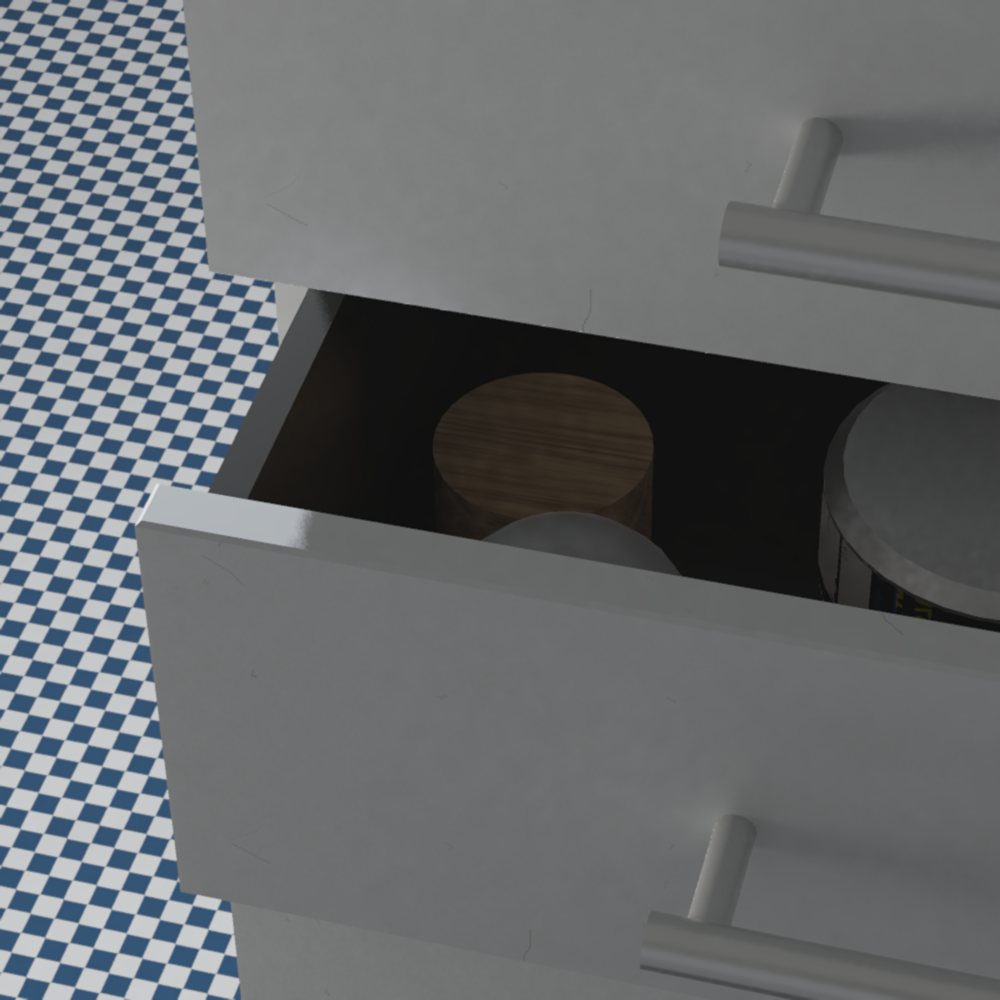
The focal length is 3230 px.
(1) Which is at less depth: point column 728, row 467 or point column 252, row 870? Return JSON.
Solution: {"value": "point column 252, row 870"}
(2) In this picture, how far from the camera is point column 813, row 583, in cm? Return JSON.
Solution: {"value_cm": 72.2}
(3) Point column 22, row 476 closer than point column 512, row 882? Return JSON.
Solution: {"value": false}
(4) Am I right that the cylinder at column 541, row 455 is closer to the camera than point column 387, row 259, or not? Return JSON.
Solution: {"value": false}
